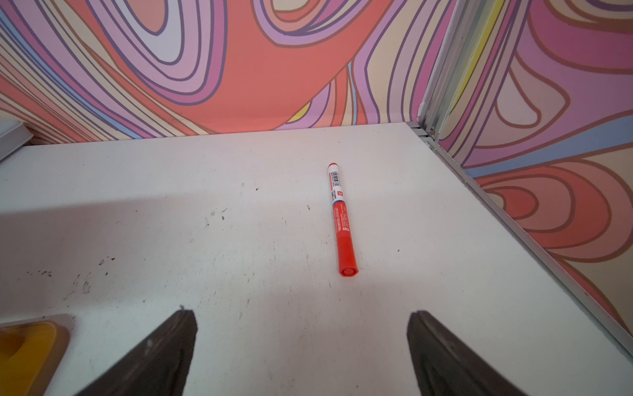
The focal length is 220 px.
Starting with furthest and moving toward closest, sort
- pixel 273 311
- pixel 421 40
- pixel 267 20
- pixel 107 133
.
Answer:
pixel 107 133, pixel 421 40, pixel 267 20, pixel 273 311

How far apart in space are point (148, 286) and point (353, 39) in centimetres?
40.7

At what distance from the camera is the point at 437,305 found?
0.600 feet

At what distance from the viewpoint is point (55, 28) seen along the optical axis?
30.7 cm

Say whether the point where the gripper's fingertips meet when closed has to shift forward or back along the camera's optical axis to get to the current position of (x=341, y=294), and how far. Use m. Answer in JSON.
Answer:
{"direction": "forward", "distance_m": 0.094}

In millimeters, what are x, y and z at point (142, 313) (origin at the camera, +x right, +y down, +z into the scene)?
(-131, 86, 178)

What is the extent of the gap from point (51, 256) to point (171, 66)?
0.928ft

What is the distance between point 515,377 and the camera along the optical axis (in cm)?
15.0

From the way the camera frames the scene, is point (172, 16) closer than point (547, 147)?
No

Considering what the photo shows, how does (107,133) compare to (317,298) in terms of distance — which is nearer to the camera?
(317,298)

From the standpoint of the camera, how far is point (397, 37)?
14.09 inches

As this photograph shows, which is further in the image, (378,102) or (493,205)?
(378,102)

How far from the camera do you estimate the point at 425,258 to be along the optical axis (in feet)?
0.702

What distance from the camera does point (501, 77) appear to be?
11.87 inches

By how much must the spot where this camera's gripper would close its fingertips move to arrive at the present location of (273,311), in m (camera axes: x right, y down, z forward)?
(-0.027, 0.035, 0.085)

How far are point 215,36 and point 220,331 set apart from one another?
368 mm

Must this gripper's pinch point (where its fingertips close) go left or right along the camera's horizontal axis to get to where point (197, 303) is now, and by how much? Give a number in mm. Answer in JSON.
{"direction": "left", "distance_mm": 90}

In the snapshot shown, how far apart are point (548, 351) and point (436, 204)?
0.143 m

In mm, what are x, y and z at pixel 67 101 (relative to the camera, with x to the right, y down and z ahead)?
(-388, -146, 359)

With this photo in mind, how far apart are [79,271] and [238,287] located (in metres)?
0.150

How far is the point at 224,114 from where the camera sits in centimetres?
40.1

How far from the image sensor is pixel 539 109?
260mm

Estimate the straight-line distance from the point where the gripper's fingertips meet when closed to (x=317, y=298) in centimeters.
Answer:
9.7

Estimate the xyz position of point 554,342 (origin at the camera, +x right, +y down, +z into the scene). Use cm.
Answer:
(18.6, 10.0, 16.5)

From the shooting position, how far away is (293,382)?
14.8 centimetres

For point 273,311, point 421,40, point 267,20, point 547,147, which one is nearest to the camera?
point 273,311

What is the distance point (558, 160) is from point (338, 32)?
321mm
